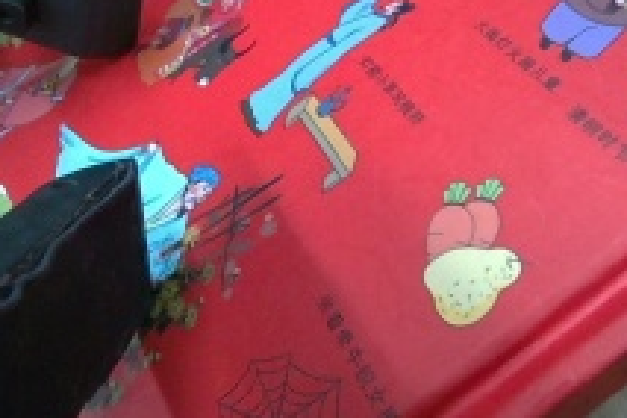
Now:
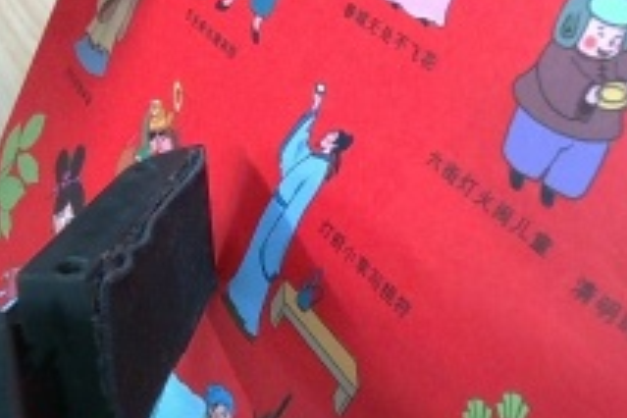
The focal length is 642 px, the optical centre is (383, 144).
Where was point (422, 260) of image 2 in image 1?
moved
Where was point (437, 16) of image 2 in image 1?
moved
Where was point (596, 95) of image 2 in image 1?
moved
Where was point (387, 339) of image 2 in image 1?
moved
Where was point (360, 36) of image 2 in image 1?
moved
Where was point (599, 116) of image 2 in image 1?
moved
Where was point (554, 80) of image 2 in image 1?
moved
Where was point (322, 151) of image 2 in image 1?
moved
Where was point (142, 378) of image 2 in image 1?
on the gripper
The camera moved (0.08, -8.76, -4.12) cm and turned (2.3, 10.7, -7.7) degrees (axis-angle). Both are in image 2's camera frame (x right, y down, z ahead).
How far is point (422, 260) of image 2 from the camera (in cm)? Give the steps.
Match in image 1: it moved, so can't triangulate
Depth: about 7.0 cm
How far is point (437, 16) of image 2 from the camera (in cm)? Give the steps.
Match in image 1: it moved, so can't triangulate
Depth: about 7.4 cm
